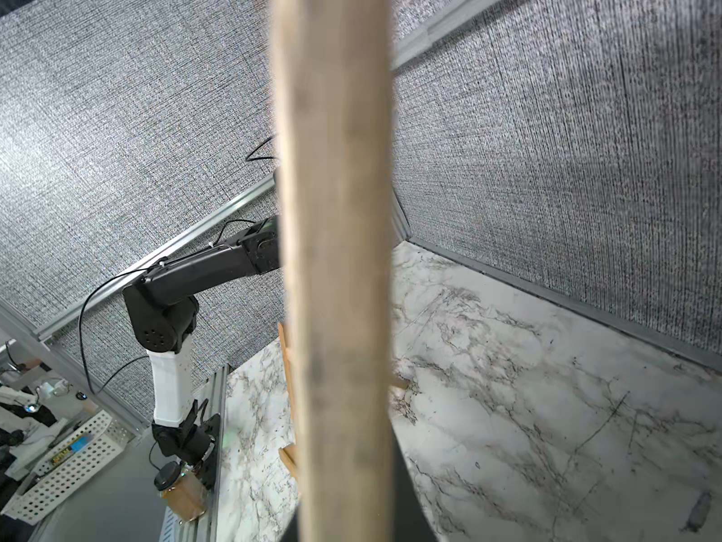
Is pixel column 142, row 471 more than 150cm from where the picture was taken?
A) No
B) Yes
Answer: A
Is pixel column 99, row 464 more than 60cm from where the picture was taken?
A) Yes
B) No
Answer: A
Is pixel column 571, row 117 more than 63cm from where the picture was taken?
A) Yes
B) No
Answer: B
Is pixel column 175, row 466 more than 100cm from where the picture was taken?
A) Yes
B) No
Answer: B
